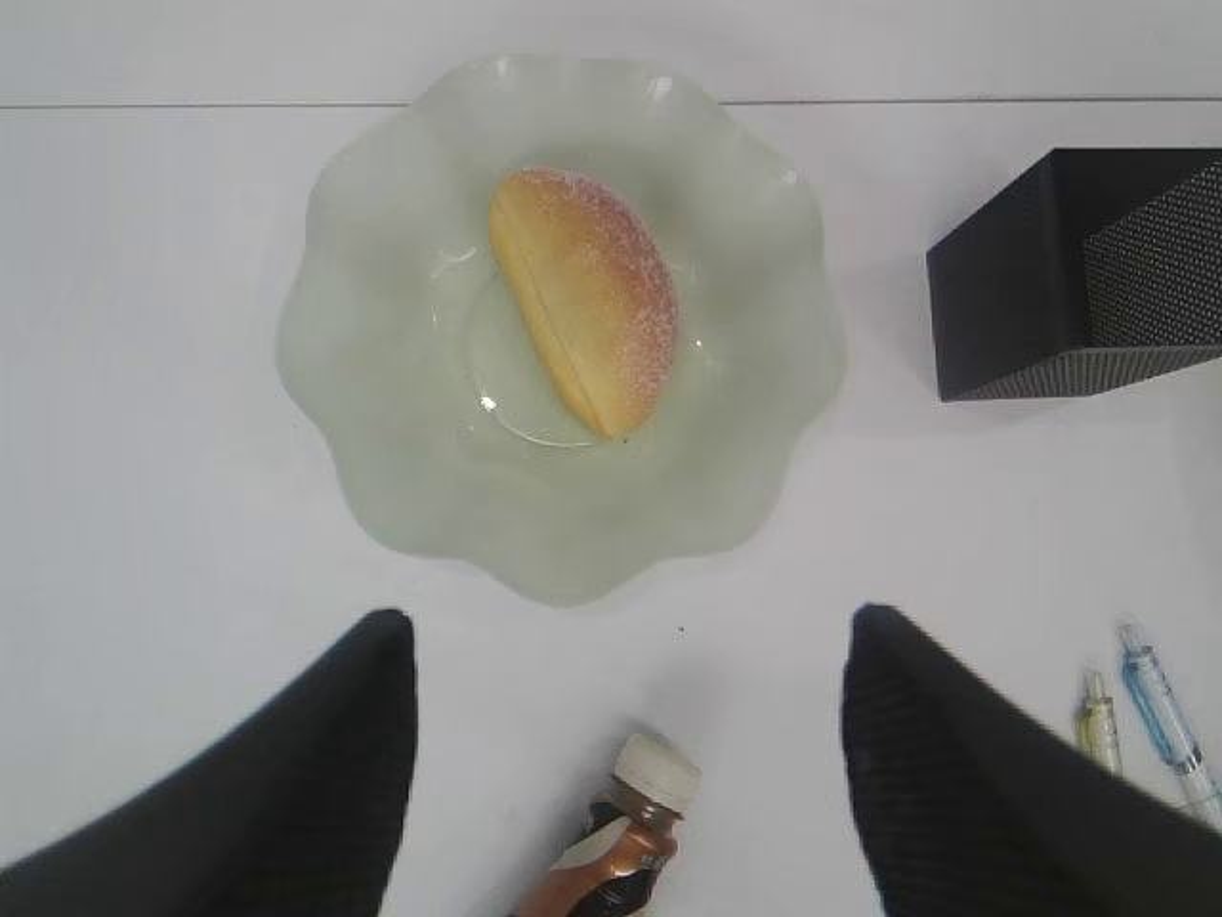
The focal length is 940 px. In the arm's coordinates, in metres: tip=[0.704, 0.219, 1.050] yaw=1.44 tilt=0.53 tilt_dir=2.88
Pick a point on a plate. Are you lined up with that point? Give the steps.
Plate: at (409, 362)
Going straight down, the gripper lands at: (571, 606)
Gap right in the image ≈ -0.070 m
Gap up in the image ≈ 0.101 m
Image right, in the arm's axes = (cos(yaw), sin(yaw)) = (cos(1.44), sin(1.44)) = (0.130, 0.991)
Image up, in the arm's axes = (-sin(yaw), cos(yaw)) = (-0.991, 0.130)
Move = gap right × image right + gap up × image up = -0.070 × (0.130, 0.991) + 0.101 × (-0.991, 0.130) = (-0.109, -0.056) m
New position = tip + move = (0.704, 0.219) + (-0.109, -0.056) = (0.595, 0.163) m
Distance to move = √((-0.109)² + (-0.056)²) = 0.123 m
Lined up (within 0.02 m)? 0.123 ≥ 0.02, so no
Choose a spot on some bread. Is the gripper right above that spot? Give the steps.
Bread: at (587, 276)
Going straight down, the gripper lands at: (571, 606)
Gap right in the image ≈ 0.004 m
Gap up in the image ≈ 0.125 m
Image right, in the arm's axes = (cos(yaw), sin(yaw)) = (cos(1.44), sin(1.44)) = (0.130, 0.991)
Image up, in the arm's axes = (-sin(yaw), cos(yaw)) = (-0.991, 0.130)
Move = gap right × image right + gap up × image up = 0.004 × (0.130, 0.991) + 0.125 × (-0.991, 0.130) = (-0.123, 0.020) m
New position = tip + move = (0.704, 0.219) + (-0.123, 0.020) = (0.581, 0.239) m
Distance to move = √((-0.123)² + 0.020²) = 0.125 m
Lined up (within 0.02 m)? 0.125 ≥ 0.02, so no
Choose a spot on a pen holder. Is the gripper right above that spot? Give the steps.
Pen holder: at (1135, 306)
Going straight down, the gripper lands at: (571, 606)
Gap right in the image ≈ 0.232 m
Gap up in the image ≈ 0.124 m
Image right, in the arm's axes = (cos(yaw), sin(yaw)) = (cos(1.44), sin(1.44)) = (0.130, 0.991)
Image up, in the arm's axes = (-sin(yaw), cos(yaw)) = (-0.991, 0.130)
Move = gap right × image right + gap up × image up = 0.232 × (0.130, 0.991) + 0.124 × (-0.991, 0.130) = (-0.093, 0.246) m
New position = tip + move = (0.704, 0.219) + (-0.093, 0.246) = (0.611, 0.465) m
Distance to move = √((-0.093)² + 0.246²) = 0.263 m
Lined up (within 0.02 m)? 0.263 ≥ 0.02, so no
